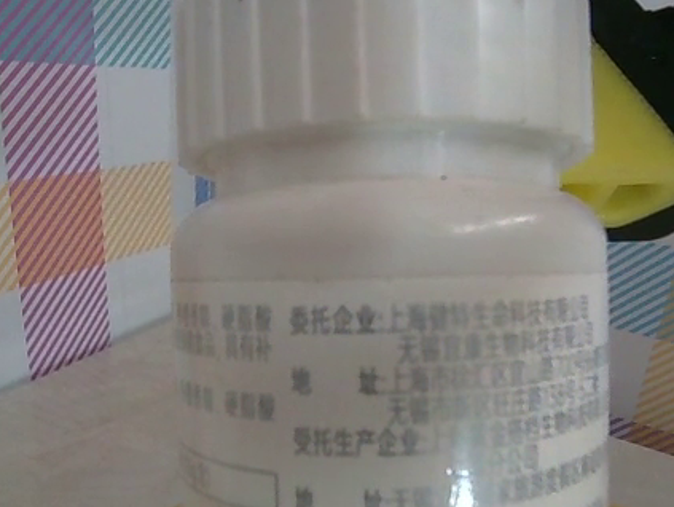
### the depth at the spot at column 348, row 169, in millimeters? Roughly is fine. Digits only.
54

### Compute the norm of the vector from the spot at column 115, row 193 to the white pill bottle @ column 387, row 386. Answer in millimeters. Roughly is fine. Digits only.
597

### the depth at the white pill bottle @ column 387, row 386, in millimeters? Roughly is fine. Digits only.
49

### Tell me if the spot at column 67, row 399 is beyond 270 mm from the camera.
yep

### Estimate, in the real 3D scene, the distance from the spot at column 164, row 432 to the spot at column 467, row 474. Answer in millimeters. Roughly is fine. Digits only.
474

